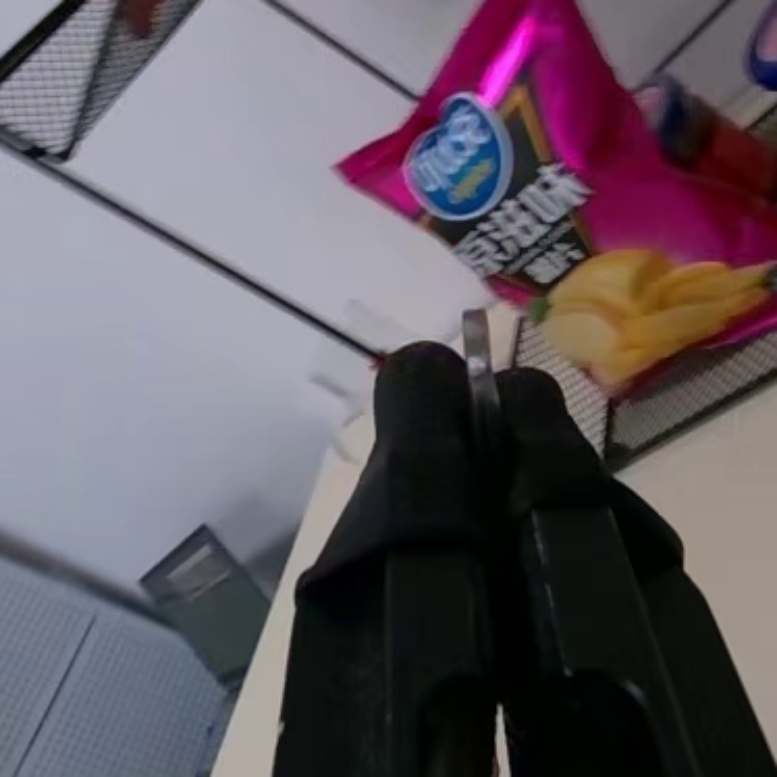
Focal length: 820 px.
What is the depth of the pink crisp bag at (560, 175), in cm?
35.7
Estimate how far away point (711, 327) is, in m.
0.349
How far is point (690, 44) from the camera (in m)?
0.487
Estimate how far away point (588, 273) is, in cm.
34.1
